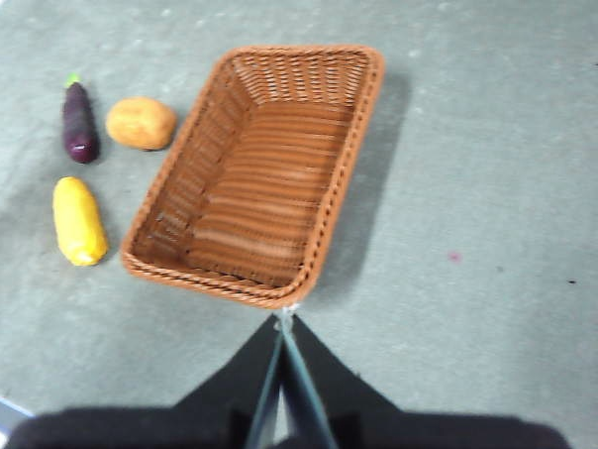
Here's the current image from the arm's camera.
- Straight-line from the fingertips, is the basket at (x=238, y=213) at most 70cm away?
A: No B: Yes
- B: Yes
- If the robot picked up the yellow vegetable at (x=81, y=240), which horizontal direction would it need to carry it to reach the basket at (x=238, y=213)?
A: right B: left
- A: right
- If the gripper moves 20cm straight forward, do its fingertips undershoot the position level with the yellow vegetable?
A: Yes B: No
- A: Yes
